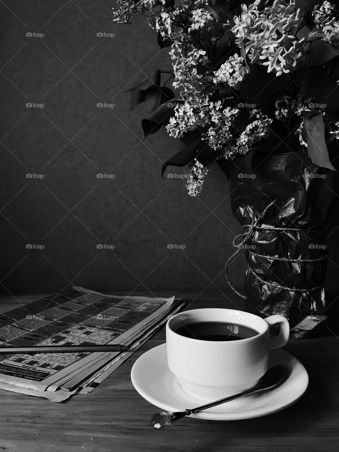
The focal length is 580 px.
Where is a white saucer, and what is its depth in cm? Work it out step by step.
Location: (239, 408)
Endpoints: (133, 384), (303, 393)
Apparent span = √((303 - 133)² + (393 - 384)²) = 170 px
True span ≈ 14.5 cm
Depth = focal length · true span / apparent span = 580 · 14.5 / 170 = 49.5 cm
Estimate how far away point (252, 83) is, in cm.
61.2
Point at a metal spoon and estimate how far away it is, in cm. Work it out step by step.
Location: (261, 386)
Endpoints: (152, 425), (286, 372)
Apparent span = √((286 - 152)² + (425 - 372)²) = 144 px
True span ≈ 12.4 cm
Depth = focal length · true span / apparent span = 580 · 12.4 / 144 = 49.9 cm
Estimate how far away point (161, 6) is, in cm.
62.3
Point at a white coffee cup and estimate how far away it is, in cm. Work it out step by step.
Location: (221, 356)
Endpoints: (168, 364), (288, 338)
Apparent span = √((288 - 168)² + (364 - 338)²) = 123 px
True span ≈ 10.3 cm
Depth = focal length · true span / apparent span = 580 · 10.3 / 123 = 48.6 cm
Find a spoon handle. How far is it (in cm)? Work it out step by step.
Location: (174, 416)
Endpoints: (150, 424), (258, 388)
Apparent span = √((258 - 150)² + (424 - 388)²) = 114 px
True span ≈ 9.1 cm
Depth = focal length · true span / apparent span = 580 · 9.1 / 114 = 46.3 cm
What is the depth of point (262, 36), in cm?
56.3
